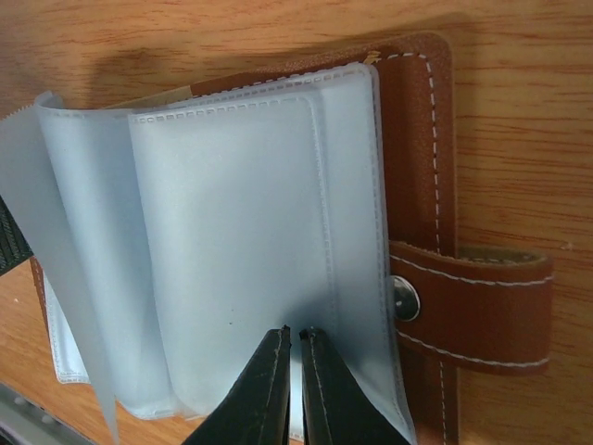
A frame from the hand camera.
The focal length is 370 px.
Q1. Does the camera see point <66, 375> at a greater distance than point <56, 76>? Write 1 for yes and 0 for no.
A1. 1

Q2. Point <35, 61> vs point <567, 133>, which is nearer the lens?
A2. Point <567, 133>.

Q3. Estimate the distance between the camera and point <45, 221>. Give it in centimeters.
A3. Roughly 11.8 centimetres.

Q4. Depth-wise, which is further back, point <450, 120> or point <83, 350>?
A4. Point <83, 350>.

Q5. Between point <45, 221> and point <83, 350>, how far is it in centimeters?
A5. Roughly 4.9 centimetres.

